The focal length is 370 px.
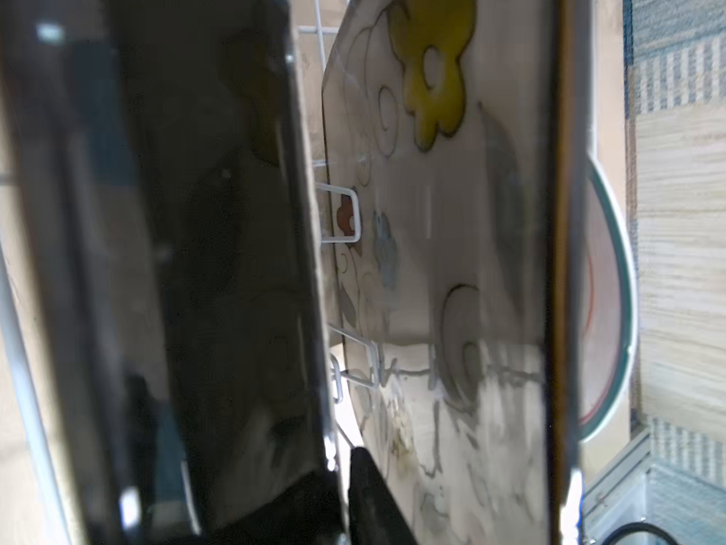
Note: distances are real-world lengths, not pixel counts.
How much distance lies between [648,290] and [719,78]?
0.269 meters

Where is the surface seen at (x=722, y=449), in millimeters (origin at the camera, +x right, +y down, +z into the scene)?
(490, 228, 620)

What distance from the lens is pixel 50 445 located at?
0.189 m

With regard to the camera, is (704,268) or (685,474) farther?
(685,474)

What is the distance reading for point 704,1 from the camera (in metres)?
0.513

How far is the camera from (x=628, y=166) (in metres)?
0.606

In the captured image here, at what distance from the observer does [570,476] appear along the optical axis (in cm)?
7.8

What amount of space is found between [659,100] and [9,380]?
75.7 centimetres

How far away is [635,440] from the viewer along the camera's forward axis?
66.0 centimetres

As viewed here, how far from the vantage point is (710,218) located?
56.1 cm

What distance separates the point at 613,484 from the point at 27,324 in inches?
29.62

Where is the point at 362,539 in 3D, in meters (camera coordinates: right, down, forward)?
(-0.001, 0.044, 0.068)

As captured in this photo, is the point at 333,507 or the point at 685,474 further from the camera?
the point at 685,474

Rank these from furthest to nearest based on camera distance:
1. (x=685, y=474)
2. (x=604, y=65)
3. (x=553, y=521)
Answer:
(x=685, y=474), (x=604, y=65), (x=553, y=521)

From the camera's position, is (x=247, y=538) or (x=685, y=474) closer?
(x=247, y=538)

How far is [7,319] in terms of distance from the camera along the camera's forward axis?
17.1 cm

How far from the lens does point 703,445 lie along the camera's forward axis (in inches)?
25.02

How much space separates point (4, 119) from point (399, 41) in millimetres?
203

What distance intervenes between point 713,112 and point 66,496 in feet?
2.477

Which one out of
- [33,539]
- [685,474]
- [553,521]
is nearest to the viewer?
[553,521]

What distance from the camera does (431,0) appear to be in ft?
0.299

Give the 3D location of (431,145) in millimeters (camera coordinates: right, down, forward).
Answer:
(18, -33, 104)
